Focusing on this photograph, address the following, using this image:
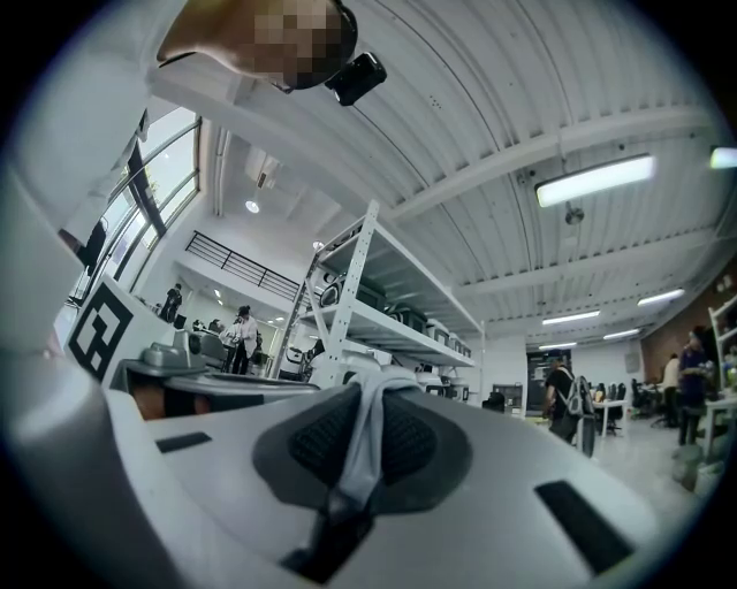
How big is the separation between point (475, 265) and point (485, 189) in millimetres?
1301

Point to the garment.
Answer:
(363, 443)

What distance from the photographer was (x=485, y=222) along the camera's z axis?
5.550ft

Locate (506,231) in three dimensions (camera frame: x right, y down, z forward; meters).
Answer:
(1.641, -0.764, 1.697)

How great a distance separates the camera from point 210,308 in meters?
5.070

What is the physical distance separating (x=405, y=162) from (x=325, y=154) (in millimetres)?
733

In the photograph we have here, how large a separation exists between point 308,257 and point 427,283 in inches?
210.94

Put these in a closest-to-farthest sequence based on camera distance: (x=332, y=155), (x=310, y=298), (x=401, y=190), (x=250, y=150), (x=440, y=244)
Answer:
(x=310, y=298)
(x=332, y=155)
(x=401, y=190)
(x=440, y=244)
(x=250, y=150)

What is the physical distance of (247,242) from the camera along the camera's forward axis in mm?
5060

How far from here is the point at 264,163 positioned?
135.33 inches

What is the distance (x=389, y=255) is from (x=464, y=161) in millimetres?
1207

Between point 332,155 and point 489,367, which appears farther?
point 489,367

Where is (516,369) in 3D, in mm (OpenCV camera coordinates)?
(4192, 2121, 3841)

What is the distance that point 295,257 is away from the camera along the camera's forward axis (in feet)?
18.515

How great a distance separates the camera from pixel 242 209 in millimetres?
5128

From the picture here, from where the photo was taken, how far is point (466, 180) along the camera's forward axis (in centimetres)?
118.1

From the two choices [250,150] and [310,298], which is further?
[250,150]

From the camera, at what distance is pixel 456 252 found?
2.270 meters
